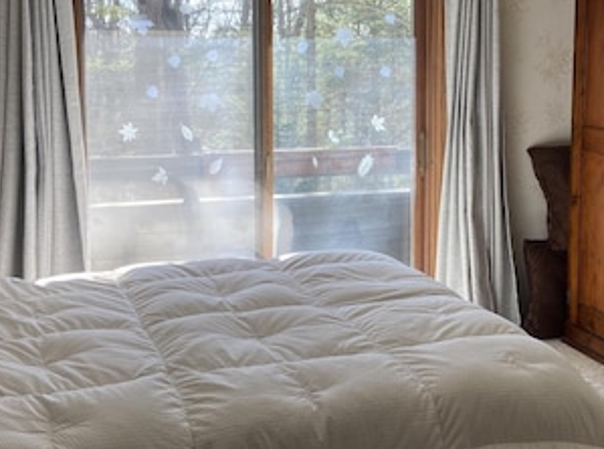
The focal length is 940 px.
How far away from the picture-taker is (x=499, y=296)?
16.5ft

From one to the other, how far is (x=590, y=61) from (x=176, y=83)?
2059mm

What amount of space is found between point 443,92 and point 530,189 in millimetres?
748

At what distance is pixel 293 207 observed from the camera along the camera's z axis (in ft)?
16.2

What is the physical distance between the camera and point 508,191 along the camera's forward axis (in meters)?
5.09

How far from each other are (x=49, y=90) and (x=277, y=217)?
1.30m

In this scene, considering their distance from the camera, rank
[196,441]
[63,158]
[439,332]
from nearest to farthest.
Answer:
[196,441], [439,332], [63,158]

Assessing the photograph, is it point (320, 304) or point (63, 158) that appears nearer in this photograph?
point (320, 304)

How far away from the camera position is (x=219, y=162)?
4.76 metres

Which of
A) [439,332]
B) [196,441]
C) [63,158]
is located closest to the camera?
[196,441]

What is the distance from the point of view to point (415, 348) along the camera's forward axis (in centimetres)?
255

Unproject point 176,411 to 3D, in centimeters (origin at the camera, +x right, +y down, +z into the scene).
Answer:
(-28, 42, 222)

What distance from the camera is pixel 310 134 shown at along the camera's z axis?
4.87 m

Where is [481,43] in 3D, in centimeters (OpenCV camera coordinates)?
(94, -95, 482)

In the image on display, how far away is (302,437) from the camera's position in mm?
2164

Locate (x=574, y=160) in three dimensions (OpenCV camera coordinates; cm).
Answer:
(140, -32, 474)

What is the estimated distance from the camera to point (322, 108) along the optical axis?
16.0ft

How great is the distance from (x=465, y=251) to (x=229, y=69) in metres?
1.55

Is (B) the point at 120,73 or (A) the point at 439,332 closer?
(A) the point at 439,332

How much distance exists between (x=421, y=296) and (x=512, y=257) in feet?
7.01

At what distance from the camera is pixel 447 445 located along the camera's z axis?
2.23 meters

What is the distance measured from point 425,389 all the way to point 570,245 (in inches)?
109

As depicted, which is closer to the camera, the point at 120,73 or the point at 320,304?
the point at 320,304
